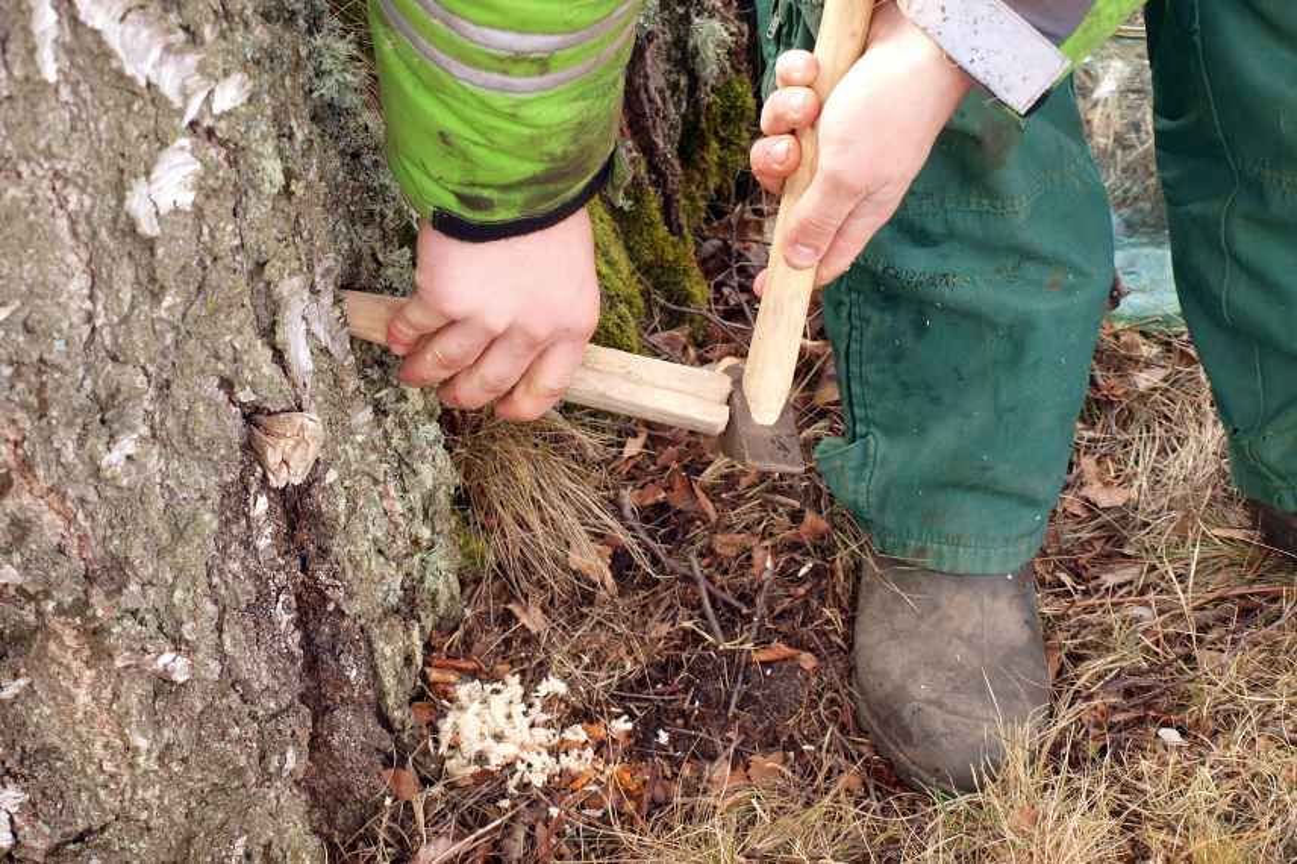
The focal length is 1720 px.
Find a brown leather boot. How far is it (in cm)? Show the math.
Location: (947, 667)
Opposite edges: (944, 573), (947, 788)
Size in the image = √((947 − 944)² + (788 − 573)²) = 215 px
True size ≈ 13.0 cm
Distance = focal length × true size ÷ size in the image = 1720 × 13.0 ÷ 215 = 104.0 cm
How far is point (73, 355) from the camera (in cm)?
74.8
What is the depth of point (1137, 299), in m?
1.273
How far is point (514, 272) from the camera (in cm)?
84.0
